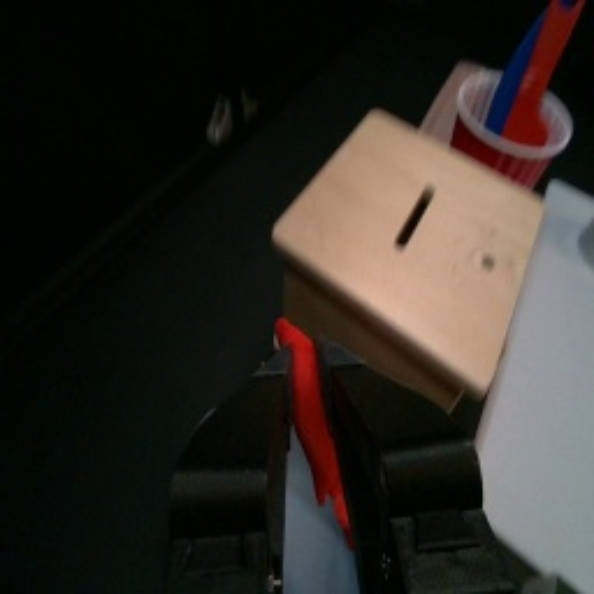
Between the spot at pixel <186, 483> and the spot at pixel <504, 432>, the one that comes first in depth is the spot at pixel <186, 483>.
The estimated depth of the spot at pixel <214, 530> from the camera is 6.9 cm.
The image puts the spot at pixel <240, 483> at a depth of 7.0 cm.
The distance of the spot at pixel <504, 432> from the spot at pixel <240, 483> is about 27.4 cm.
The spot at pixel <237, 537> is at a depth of 6.9 cm.
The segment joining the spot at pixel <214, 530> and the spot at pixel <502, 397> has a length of 28.6 cm.
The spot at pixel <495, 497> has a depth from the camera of 25.8 cm.
